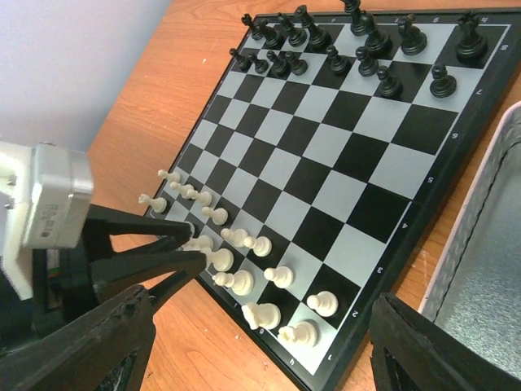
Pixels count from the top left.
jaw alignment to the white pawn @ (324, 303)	39 mm to the right and 85 mm down.
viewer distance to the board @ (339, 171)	240 mm.
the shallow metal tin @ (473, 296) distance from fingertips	144 mm.
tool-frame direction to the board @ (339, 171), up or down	Down.
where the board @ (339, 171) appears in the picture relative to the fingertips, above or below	Above.
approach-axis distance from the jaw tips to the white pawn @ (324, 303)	80 mm.
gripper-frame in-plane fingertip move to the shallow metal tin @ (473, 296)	117 mm to the right and 59 mm down.
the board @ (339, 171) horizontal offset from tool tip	56 mm to the right.
